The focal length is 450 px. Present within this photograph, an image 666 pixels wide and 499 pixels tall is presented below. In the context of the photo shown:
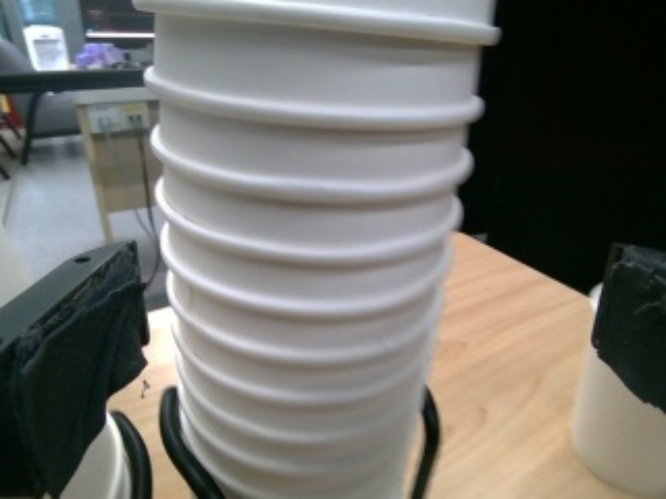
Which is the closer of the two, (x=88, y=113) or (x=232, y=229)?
(x=232, y=229)

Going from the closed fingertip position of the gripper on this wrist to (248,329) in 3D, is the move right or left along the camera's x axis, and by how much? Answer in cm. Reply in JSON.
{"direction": "left", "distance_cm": 2.8}

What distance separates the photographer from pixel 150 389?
0.343 m

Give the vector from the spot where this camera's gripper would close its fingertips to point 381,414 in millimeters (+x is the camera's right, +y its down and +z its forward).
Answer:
(6, 41, 16)

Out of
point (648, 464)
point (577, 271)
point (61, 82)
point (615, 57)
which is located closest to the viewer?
point (648, 464)

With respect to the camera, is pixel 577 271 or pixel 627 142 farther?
pixel 577 271

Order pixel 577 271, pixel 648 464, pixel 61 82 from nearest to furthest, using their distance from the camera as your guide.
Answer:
pixel 648 464 → pixel 61 82 → pixel 577 271

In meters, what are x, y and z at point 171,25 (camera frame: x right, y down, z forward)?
(-0.033, -0.046, 0.091)

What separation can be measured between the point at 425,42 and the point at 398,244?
1.68 inches

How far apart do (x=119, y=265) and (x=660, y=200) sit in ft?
3.914

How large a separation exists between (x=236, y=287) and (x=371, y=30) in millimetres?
62

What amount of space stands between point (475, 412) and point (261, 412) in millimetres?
258

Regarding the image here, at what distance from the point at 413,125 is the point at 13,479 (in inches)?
3.48

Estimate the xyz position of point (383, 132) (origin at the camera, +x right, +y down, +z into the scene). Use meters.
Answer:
(0.010, -0.024, 0.091)

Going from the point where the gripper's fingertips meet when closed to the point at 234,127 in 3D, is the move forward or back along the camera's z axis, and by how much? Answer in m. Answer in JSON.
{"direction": "back", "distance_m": 0.022}

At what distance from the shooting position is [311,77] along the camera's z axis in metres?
0.084

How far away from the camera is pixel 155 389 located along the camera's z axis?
0.343 meters

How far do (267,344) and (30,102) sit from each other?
3440 millimetres

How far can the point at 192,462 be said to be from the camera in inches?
5.66

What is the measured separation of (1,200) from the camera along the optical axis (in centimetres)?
235.7

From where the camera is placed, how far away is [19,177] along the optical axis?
2.679m

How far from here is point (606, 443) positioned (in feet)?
0.914

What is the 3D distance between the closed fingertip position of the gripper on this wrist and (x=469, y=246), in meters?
0.497

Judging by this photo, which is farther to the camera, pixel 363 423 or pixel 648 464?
pixel 648 464

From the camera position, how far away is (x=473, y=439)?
0.313 metres

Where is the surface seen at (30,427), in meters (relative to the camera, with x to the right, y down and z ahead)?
(-0.041, 0.024, 0.059)

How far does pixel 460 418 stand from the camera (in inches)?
12.95
